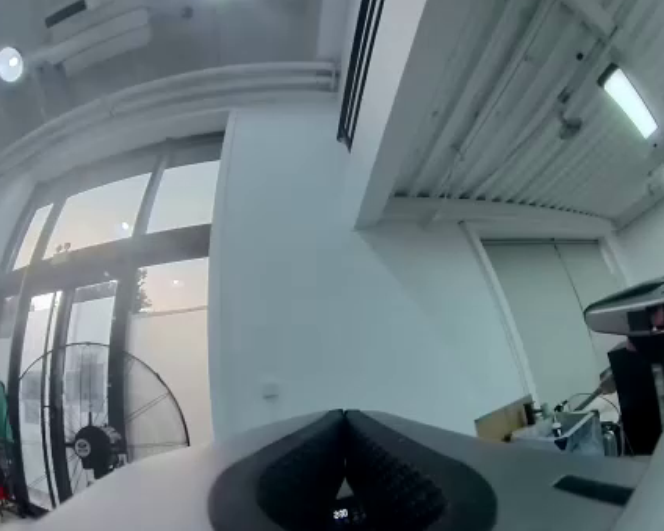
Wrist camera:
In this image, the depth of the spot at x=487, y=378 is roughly 5.0 feet.
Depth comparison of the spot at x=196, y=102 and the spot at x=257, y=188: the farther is the spot at x=196, y=102.
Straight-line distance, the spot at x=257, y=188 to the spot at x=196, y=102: 6.5 feet.
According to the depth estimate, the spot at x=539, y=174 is 6.8 feet from the camera.
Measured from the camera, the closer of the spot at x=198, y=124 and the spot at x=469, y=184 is the spot at x=469, y=184.
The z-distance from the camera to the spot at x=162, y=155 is 8.9 feet.
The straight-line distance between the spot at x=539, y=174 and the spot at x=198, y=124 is 14.0 feet.
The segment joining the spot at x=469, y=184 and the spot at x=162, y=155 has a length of 12.3 feet.
